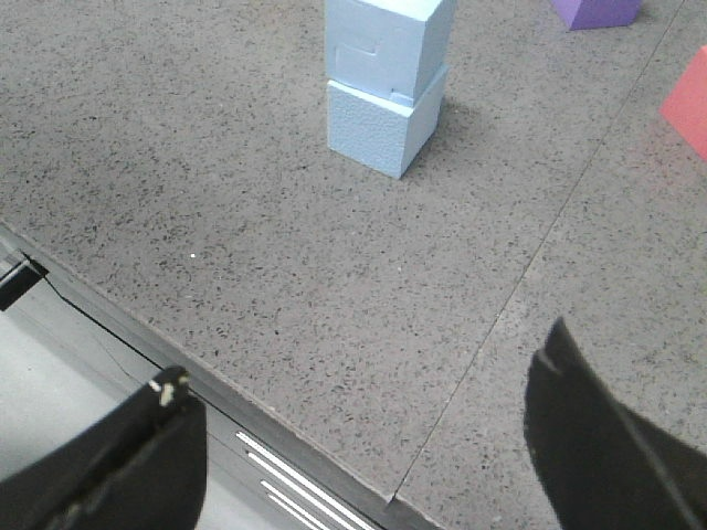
approach-axis distance from the fingertips to the red cube at <683, 109> (m)	0.327
offset from gripper axis to the red cube at <683, 109> (m; use signs: + is right and down)	(0.244, -0.027)
